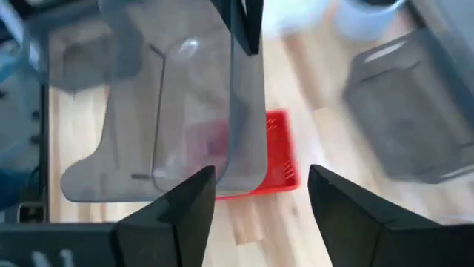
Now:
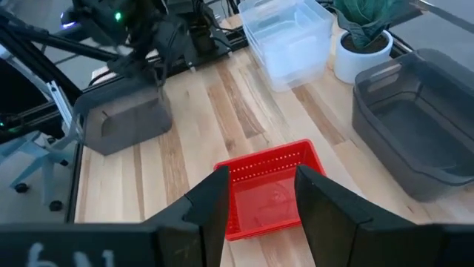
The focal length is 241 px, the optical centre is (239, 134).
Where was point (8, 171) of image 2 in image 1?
out of view
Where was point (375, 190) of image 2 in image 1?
[342, 163]
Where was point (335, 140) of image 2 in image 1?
[317, 105]
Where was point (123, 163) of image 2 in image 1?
[94, 104]
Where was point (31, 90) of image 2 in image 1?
out of view
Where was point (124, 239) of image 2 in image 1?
on the gripper
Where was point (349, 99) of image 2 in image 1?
[341, 59]
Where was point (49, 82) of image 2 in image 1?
out of view
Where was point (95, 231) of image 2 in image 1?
on the gripper
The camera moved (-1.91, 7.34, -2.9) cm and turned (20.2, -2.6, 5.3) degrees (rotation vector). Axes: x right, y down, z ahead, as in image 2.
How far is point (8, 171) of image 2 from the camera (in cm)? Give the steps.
Match in image 1: out of view, so can't triangulate
Depth by eye ≈ 186.0 cm
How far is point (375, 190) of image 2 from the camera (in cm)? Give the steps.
Match in image 1: (342, 163)
Lens distortion: small
With the camera's turn undone = (342, 163) rotated by (-20.2, 2.6, -5.3) degrees = (374, 247)
Shift in y = 247 - 190 = 57 px
Pixels from centre = 247 - 134 = 113 px
Depth = (focal length · move down - pixels from centre · move ahead) / shift = (241 · 7.34 - 113 · (-2.9)) / 57 = (1768.94 - (-327.7)) / 57 = 2096.64 / 57 = 36.8 cm
